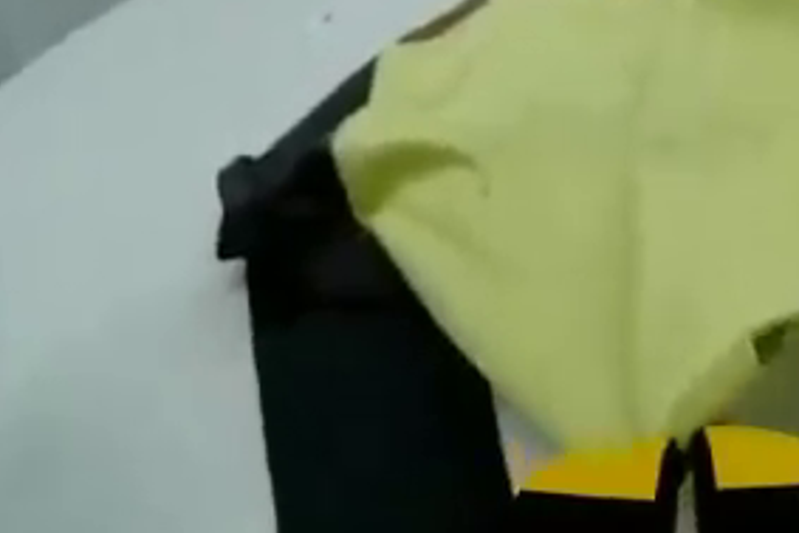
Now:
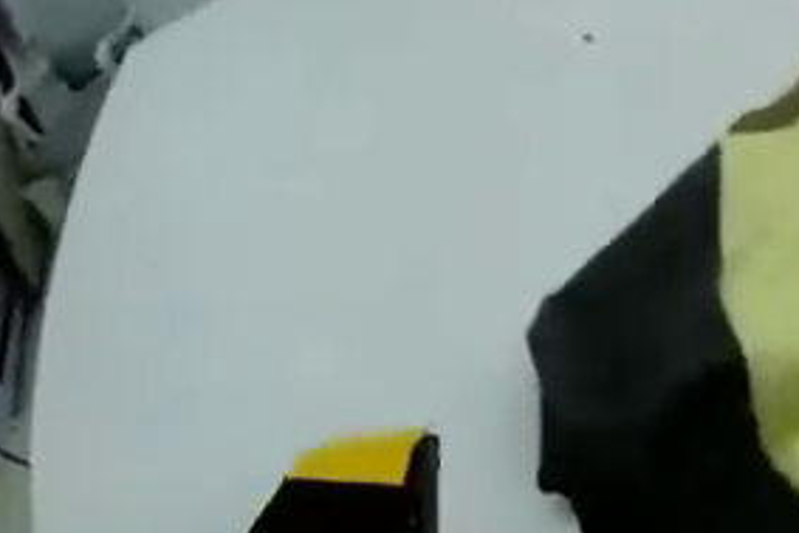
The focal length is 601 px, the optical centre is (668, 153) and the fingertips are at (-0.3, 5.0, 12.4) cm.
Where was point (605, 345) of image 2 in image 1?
[270, 177]
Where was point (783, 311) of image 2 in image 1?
[369, 129]
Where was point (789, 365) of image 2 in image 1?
[358, 157]
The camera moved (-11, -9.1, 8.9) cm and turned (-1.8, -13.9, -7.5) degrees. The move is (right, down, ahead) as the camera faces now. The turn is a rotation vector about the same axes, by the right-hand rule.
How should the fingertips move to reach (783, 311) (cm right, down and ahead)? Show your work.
In image 1: (369, 129)
Lens distortion: too large to triangulate
Depth ≈ 20.3 cm
Right of the camera ≈ 4.0 cm
Down from the camera ≈ 5.6 cm
Offset = (right, down, depth) - fingertips = (4.0, 5.6, 20.3) - (-0.3, 5.0, 12.4) = (4.3, 0.6, 7.9) cm
Between the fingers? no
